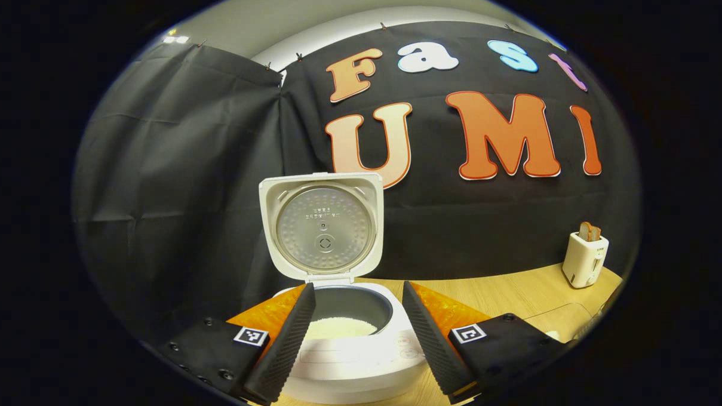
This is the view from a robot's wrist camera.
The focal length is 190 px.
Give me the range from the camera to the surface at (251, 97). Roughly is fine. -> 72 centimeters.
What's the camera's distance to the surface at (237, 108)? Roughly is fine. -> Maybe 65 centimeters.
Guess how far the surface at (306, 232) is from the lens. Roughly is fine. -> It's roughly 37 centimeters from the lens.
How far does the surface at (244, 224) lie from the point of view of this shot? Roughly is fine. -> I'd estimate 64 centimeters.
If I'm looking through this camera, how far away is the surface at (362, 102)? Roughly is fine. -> The surface at (362, 102) sits about 63 centimeters away.
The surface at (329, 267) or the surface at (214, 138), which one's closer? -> The surface at (329, 267), I think.
